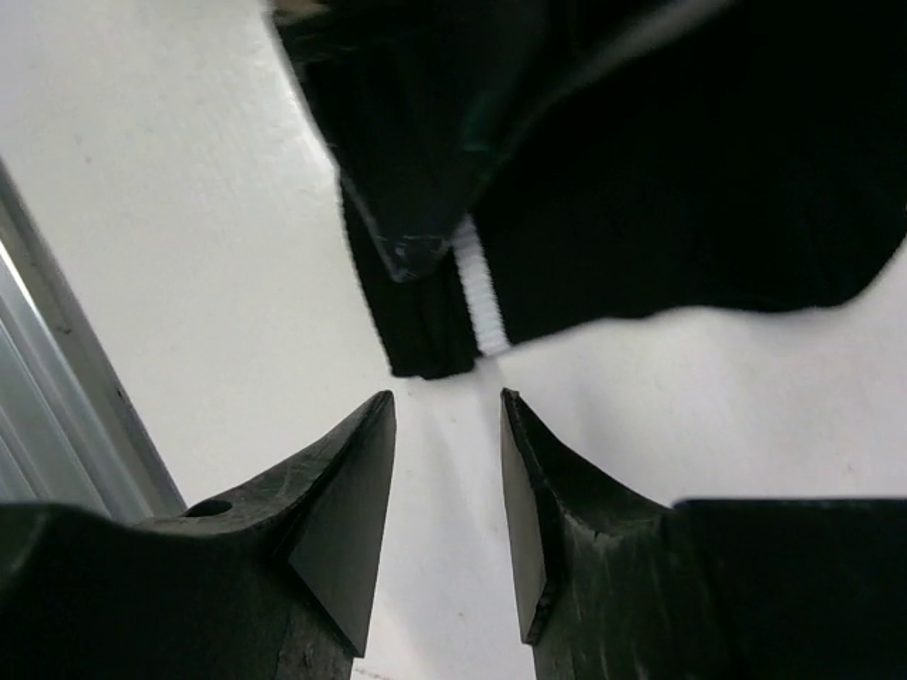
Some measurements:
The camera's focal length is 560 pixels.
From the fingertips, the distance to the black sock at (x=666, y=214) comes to 10.0 cm.
